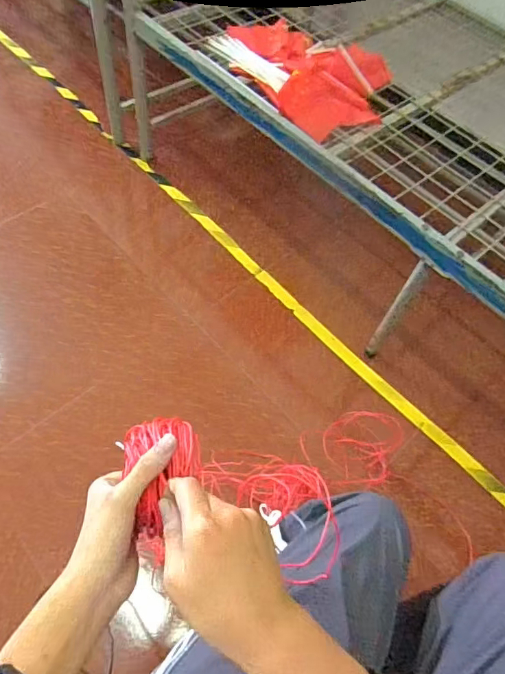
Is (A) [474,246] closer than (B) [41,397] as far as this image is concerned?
Yes

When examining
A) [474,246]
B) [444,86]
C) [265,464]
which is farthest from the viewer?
[444,86]

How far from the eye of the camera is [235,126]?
158.7 cm

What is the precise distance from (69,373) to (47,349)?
88mm

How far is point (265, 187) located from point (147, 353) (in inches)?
27.92

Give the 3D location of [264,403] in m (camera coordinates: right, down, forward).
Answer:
(0.029, 0.159, 1.130)

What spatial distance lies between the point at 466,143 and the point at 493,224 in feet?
0.856

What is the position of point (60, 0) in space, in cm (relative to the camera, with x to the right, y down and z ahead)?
(-83.9, -147.3, 205.4)

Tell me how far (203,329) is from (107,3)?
947 millimetres

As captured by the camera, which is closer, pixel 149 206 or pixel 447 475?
pixel 447 475

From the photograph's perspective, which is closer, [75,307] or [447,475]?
[447,475]

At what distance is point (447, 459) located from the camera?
1.140 meters

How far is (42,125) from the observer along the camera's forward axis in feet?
5.570

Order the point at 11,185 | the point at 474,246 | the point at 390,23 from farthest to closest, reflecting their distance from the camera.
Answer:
the point at 11,185 → the point at 390,23 → the point at 474,246

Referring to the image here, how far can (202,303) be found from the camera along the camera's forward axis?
1.302 m

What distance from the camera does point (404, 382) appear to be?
4.018 feet

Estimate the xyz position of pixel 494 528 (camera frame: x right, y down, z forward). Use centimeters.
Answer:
(55.0, 43.6, 106.7)

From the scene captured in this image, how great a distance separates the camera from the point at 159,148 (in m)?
1.542

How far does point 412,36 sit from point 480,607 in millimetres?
1441

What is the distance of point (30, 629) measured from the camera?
0.308m

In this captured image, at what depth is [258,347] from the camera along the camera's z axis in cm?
126.8

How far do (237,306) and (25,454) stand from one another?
63.3cm

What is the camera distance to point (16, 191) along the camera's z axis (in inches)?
59.90
